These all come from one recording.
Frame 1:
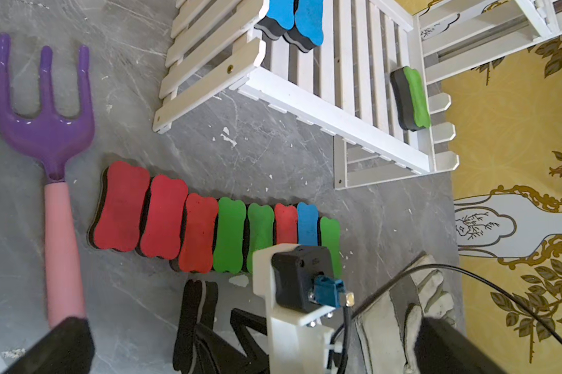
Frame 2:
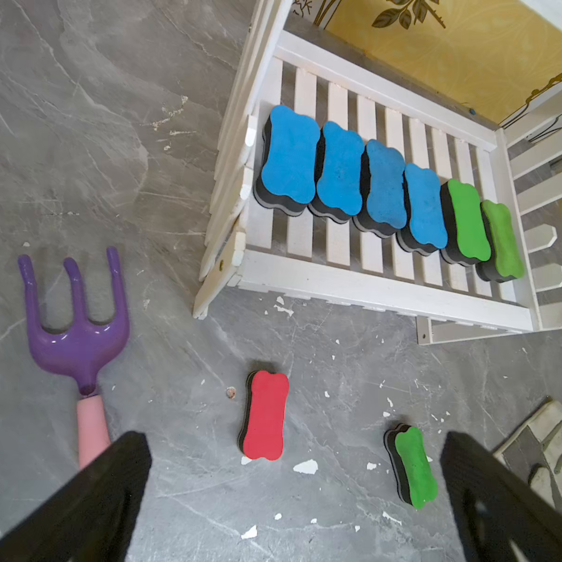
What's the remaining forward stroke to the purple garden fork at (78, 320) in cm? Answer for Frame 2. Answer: 15.8
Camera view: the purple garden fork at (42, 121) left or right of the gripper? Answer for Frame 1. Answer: left
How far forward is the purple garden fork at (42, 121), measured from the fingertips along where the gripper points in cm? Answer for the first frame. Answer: 20.5
